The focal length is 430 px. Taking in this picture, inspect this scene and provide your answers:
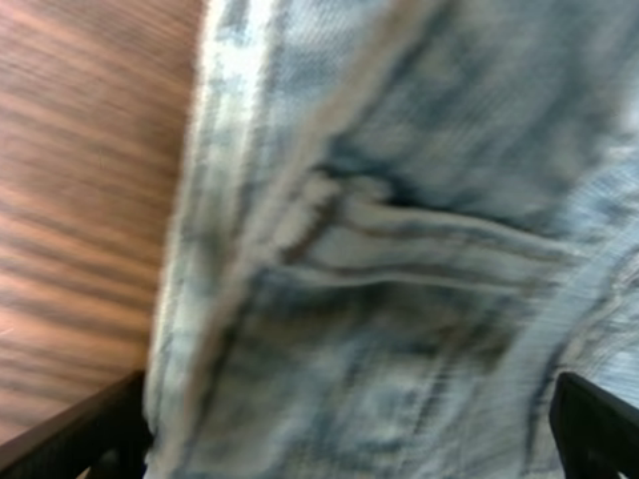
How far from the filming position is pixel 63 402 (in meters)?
0.097

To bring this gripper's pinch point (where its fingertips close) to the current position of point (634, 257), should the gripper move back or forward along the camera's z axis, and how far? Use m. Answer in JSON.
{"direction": "forward", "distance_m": 0.023}

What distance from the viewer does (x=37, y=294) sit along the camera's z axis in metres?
0.086

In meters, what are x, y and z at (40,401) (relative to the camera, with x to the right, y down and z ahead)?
(-0.059, 0.034, 0.096)

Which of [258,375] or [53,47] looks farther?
[258,375]

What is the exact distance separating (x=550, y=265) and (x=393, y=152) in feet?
0.185

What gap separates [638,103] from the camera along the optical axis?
4.02 inches

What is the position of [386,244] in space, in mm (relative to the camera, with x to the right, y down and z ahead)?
(15, 1, 96)

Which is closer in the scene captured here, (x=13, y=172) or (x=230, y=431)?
(x=13, y=172)

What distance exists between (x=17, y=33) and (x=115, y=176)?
0.025 metres

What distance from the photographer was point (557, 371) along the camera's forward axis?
123 millimetres

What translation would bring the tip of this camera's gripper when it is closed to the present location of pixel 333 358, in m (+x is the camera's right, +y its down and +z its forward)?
(-0.003, -0.005, 0.010)

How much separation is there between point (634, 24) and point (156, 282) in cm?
12.2

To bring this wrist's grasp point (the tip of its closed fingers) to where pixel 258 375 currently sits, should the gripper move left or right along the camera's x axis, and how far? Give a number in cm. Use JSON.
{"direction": "left", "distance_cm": 2.1}

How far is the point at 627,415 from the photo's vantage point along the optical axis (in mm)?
67

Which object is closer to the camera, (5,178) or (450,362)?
(5,178)

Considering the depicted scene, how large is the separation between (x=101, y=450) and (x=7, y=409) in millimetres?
29

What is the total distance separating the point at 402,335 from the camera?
108 millimetres

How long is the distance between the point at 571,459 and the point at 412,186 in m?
0.065

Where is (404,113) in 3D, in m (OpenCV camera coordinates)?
(0.017, -0.026, 0.087)

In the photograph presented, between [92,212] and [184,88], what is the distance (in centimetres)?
2.8

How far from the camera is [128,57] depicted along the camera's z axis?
74mm

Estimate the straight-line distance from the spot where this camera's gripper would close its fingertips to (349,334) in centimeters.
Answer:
1.4

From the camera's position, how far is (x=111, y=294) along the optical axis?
90 millimetres

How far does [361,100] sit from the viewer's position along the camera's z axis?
84 mm
